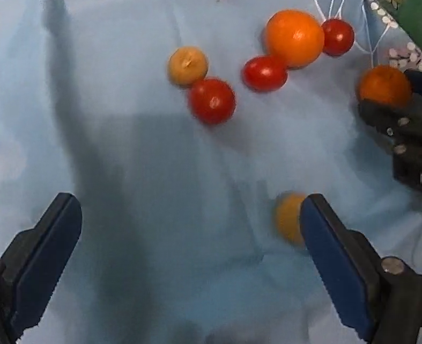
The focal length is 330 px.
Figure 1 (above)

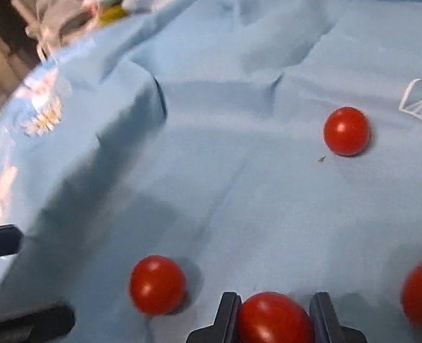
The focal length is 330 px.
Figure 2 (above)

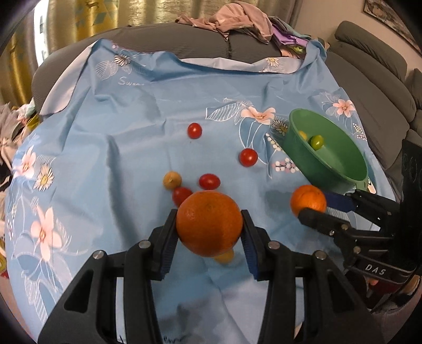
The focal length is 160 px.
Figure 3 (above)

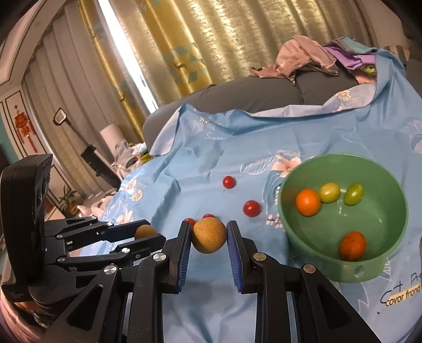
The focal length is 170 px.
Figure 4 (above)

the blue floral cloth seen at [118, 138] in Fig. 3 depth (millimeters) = 245
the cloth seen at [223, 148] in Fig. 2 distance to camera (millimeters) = 228
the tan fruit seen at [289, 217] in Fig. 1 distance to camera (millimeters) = 169
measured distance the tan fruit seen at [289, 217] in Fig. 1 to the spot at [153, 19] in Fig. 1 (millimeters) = 181
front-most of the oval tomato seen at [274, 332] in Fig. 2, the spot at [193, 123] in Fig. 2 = oval tomato seen at [274, 332] in Fig. 2
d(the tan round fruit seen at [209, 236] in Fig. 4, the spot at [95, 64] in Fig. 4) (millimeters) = 1609
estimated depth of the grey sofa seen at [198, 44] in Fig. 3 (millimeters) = 439
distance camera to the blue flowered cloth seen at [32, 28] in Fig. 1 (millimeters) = 181
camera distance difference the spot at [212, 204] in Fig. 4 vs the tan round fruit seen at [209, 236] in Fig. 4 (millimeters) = 270
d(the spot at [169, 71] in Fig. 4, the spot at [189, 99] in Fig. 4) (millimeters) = 537
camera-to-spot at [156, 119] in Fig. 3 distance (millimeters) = 271
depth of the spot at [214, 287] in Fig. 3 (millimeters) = 138
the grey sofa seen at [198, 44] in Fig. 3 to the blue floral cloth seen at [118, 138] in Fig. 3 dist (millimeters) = 450
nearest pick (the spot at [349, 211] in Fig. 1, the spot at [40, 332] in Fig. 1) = spot at [40, 332] in Fig. 1
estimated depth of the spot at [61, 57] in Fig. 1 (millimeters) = 191
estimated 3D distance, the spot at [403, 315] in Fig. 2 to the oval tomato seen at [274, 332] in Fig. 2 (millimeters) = 70
